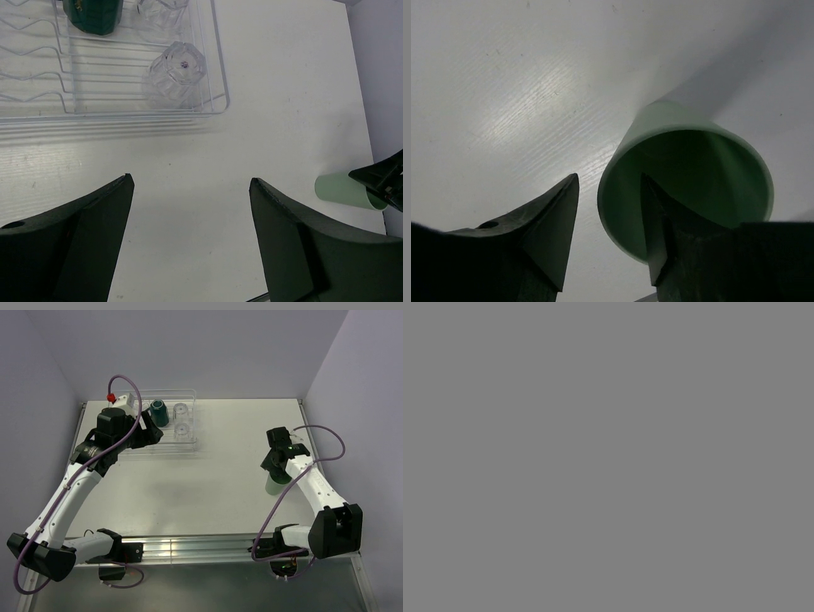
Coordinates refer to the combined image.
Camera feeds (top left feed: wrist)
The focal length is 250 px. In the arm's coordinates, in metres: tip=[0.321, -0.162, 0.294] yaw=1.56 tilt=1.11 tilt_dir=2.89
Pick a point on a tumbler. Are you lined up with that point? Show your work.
Tumbler: at (176, 65)
Where the gripper would land, going straight down: (121, 189)
Offset right in the picture ~ 0.046 m
Offset up in the picture ~ 0.172 m
Picture right, in the arm's axes = (cos(yaw), sin(yaw)) = (cos(1.56), sin(1.56)) = (0.011, 1.000)
Picture up, in the arm's axes = (-sin(yaw), cos(yaw)) = (-1.000, 0.011)
Move = offset right * picture right + offset up * picture up = 0.046 * (0.011, 1.000) + 0.172 * (-1.000, 0.011) = (-0.171, 0.048) m
Goal = tip + move = (0.321, -0.162) + (-0.171, 0.048) = (0.150, -0.114) m
Distance to move = sqrt((-0.171)**2 + 0.048**2) = 0.178 m
Lined up (within 0.02 m)? 0.178 >= 0.02, so no
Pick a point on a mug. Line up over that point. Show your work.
Mug: at (90, 14)
Where the gripper would land, going straight down: (121, 189)
Offset right in the picture ~ -0.069 m
Offset up in the picture ~ 0.242 m
Picture right, in the arm's axes = (cos(yaw), sin(yaw)) = (cos(1.56), sin(1.56)) = (0.011, 1.000)
Picture up, in the arm's axes = (-sin(yaw), cos(yaw)) = (-1.000, 0.011)
Move = offset right * picture right + offset up * picture up = -0.069 * (0.011, 1.000) + 0.242 * (-1.000, 0.011) = (-0.243, -0.066) m
Goal = tip + move = (0.321, -0.162) + (-0.243, -0.066) = (0.078, -0.228) m
Distance to move = sqrt((-0.243)**2 + (-0.066)**2) = 0.252 m
Lined up before moving (within 0.02 m)? 0.252 >= 0.02, so no
